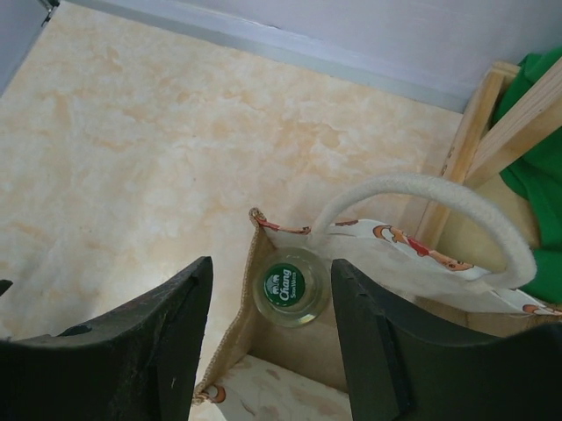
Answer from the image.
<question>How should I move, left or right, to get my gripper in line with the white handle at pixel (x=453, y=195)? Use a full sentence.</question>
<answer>The side of the gripper that the white handle at pixel (x=453, y=195) is on is the right.</answer>
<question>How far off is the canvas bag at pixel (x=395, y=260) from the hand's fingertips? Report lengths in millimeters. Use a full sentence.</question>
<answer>The straight-line distance between the gripper tips and the canvas bag at pixel (x=395, y=260) is 165 mm.</answer>
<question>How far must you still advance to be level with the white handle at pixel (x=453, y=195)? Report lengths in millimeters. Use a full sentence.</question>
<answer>Looking down the gripper's axis, the fingertips are behind the white handle at pixel (x=453, y=195) by 8 mm.</answer>
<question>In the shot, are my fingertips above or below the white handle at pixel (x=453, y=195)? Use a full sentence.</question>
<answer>In the shot, the fingertips are below the white handle at pixel (x=453, y=195).</answer>
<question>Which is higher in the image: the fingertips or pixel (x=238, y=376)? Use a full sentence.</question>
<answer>The fingertips are higher in the image.</answer>
